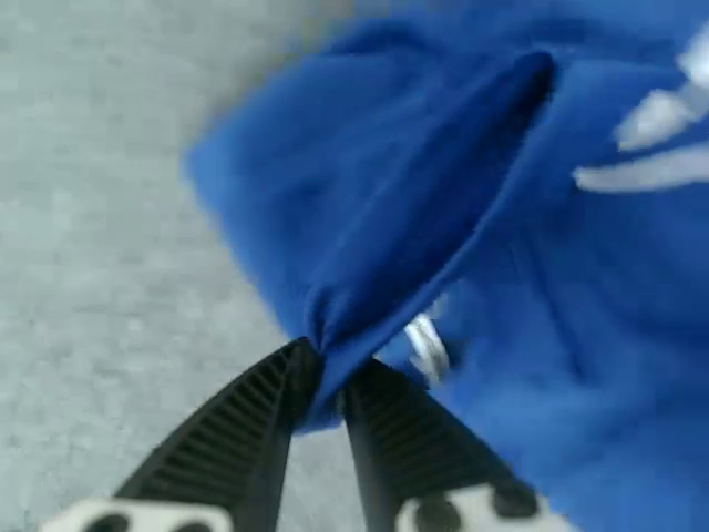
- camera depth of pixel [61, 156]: 0.216 metres
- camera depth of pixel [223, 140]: 0.180 metres
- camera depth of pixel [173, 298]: 0.218 metres
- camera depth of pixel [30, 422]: 0.249 metres
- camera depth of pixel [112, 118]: 0.208 metres
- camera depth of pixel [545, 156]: 0.153 metres
